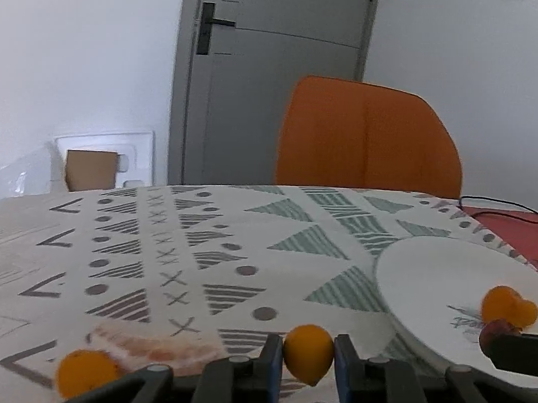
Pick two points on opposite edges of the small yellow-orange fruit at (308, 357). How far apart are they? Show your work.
Real size ≈ 2.4 cm
Opposite edges: (308, 324), (308, 385)
Size in pixels = 385 - 324 = 61 px
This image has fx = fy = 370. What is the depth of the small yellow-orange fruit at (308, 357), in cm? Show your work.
Distance from the camera = focal length × real size / size in pixels = 370 × 2.4 / 61 = 14.6 cm
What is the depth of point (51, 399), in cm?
16.6
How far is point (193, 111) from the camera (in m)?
1.463
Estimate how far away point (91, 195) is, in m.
0.401
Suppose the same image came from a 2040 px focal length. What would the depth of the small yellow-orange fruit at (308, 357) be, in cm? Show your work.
Distance from the camera = focal length × real size / size in pixels = 2040 × 2.4 / 61 = 80.3 cm
